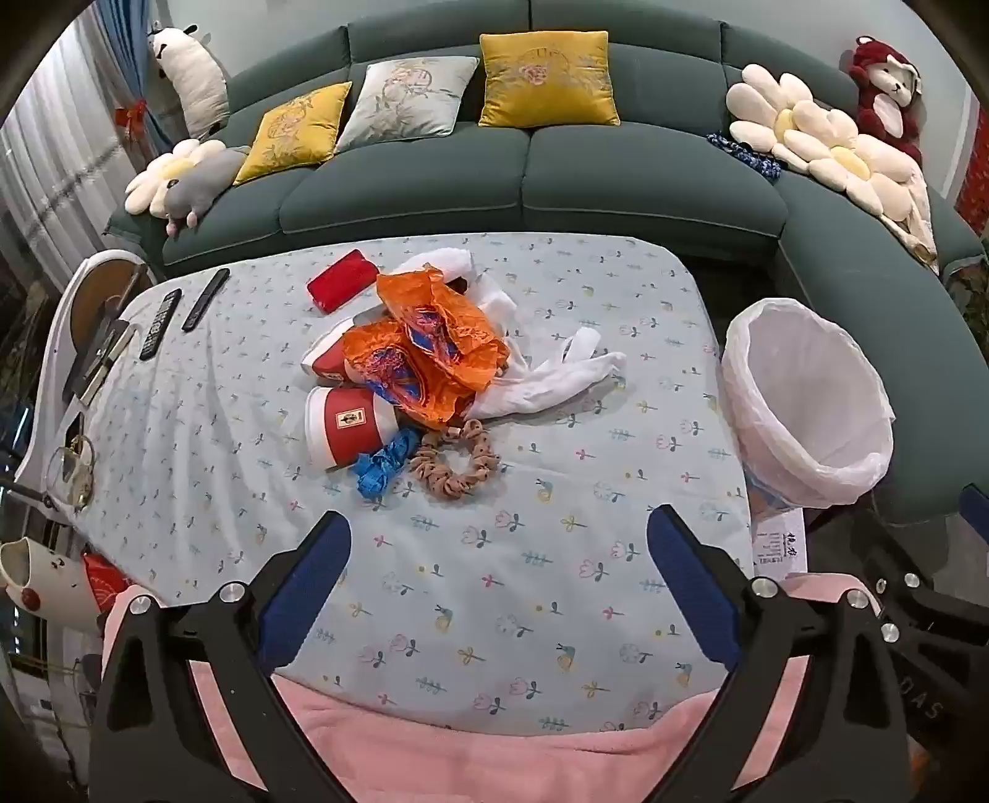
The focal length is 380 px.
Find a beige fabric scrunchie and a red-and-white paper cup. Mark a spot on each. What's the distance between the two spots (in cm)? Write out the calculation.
Beige fabric scrunchie: at (444, 483), depth ≈ 30.6 cm
Red-and-white paper cup: at (348, 422), depth ≈ 32.3 cm
Gap in the image plane ≈ 10.3 cm
Depth gap = 32.3 − 30.6 = 1.7 cm
Distance = √(gap in the image plane² + depth gap²) = √(10.3² + 1.7²) = 10.4 cm
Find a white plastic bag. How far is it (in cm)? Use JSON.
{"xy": [805, 399], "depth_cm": 42.7}
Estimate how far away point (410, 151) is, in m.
0.880
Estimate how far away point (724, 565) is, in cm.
7.5
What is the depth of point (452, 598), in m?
0.266
